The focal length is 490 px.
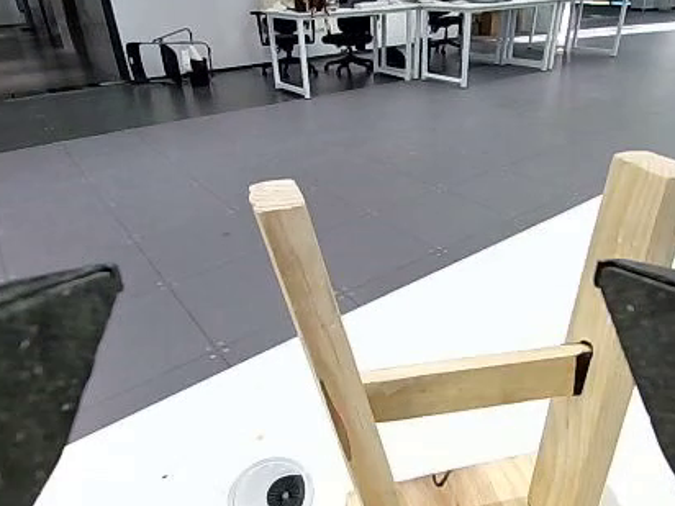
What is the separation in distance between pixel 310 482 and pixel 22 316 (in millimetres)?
309

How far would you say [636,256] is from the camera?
18.1 centimetres

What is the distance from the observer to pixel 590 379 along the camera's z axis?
22.0 cm

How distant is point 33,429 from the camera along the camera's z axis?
77 mm

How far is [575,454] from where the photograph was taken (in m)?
0.239

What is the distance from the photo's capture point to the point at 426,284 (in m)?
0.551

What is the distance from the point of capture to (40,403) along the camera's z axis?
0.079 m

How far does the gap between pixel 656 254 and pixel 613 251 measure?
0.018 meters

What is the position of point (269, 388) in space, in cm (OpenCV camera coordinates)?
(-5.7, 11.7, 43.0)

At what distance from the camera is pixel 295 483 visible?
346 mm

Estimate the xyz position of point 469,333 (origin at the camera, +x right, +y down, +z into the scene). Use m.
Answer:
(0.129, 0.078, 0.471)

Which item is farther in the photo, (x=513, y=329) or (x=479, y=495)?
(x=513, y=329)

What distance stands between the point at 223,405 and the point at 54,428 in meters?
0.353

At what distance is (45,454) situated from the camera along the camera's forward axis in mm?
80

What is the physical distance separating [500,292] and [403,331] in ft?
0.413

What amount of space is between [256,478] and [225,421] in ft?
0.210

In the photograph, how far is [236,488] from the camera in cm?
34.8

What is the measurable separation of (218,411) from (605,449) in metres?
0.293

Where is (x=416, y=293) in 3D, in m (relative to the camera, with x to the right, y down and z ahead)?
(0.087, 0.045, 0.536)
